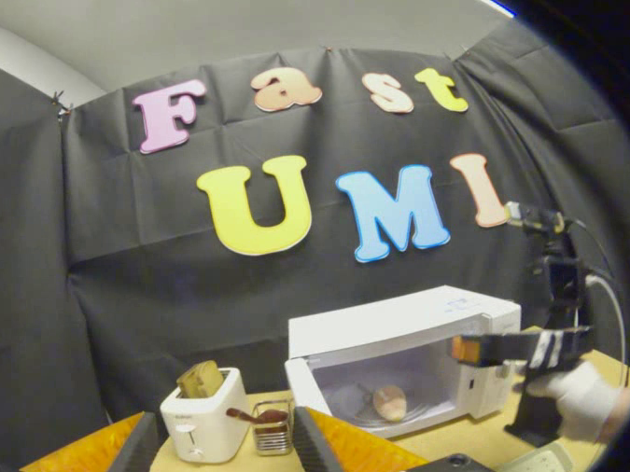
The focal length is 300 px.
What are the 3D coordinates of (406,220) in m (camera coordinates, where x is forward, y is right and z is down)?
(0.957, 0.305, -0.064)

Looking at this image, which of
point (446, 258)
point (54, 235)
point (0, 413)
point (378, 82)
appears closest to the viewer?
point (0, 413)

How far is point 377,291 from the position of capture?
892 mm

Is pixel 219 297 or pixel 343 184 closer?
pixel 219 297

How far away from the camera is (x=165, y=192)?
0.856 m

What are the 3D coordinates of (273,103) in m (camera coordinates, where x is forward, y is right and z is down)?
(1.035, -0.114, -0.577)

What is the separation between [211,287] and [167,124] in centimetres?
71.0

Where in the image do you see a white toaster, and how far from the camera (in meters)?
[203,416], 0.411 meters

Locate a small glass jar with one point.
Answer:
(270, 430)

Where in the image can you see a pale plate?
(542, 467)

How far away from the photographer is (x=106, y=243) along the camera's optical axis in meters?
0.739

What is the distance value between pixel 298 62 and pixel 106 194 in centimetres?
99.9

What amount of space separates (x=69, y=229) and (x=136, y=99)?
69.1 centimetres

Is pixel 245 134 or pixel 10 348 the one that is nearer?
pixel 10 348

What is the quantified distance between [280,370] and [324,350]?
1.387 feet

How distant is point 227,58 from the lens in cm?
114.8

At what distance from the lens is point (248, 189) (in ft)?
3.004

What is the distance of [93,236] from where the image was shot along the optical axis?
0.731 metres

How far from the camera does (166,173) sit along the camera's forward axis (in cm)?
88.2

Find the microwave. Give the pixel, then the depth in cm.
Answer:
[398,332], 46.7 cm

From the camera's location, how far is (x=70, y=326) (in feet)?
1.973
